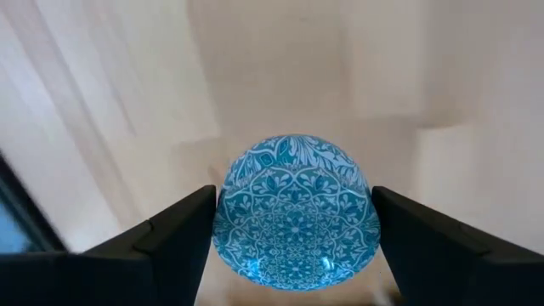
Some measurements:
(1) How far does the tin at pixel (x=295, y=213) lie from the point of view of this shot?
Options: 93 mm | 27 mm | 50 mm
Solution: 93 mm
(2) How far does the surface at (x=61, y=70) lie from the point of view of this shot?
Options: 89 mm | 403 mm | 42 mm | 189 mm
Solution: 189 mm
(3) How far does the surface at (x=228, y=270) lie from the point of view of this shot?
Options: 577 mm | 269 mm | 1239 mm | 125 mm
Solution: 269 mm
